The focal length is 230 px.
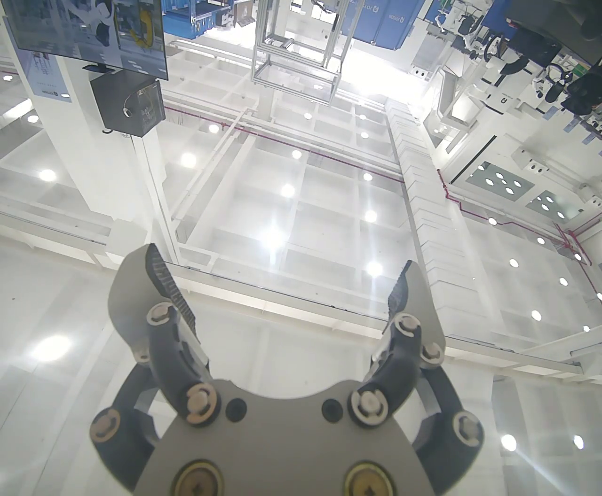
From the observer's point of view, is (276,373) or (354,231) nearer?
(276,373)

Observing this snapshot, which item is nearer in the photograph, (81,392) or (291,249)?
(81,392)

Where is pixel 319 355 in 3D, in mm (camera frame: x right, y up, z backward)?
(376, -1314, -2794)

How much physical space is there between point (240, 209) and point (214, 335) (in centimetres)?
191.7

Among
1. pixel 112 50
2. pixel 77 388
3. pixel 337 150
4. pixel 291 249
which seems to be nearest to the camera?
pixel 112 50

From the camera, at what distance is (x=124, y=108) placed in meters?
1.244

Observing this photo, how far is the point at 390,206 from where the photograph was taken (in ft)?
14.722

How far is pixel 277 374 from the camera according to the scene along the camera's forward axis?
2.562 meters

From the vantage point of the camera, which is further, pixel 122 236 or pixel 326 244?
pixel 326 244

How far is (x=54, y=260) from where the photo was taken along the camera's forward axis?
2.666 meters

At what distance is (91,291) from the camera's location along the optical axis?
2.640 metres

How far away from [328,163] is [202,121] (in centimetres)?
262.4

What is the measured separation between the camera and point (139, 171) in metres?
1.775

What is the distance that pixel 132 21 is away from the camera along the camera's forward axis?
3.179 feet

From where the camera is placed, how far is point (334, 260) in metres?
3.379

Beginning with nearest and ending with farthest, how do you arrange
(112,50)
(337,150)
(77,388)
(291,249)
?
(112,50) → (77,388) → (291,249) → (337,150)

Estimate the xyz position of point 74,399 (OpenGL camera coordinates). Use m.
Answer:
(-2.081, -1.445, -1.981)

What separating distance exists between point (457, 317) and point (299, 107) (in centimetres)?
547.5

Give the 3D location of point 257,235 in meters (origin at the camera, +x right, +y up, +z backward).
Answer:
(-0.466, 0.226, -3.343)

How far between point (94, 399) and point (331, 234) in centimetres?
355.0

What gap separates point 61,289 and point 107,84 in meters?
2.621

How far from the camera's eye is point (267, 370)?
2.551 m

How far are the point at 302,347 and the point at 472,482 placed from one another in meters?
2.327
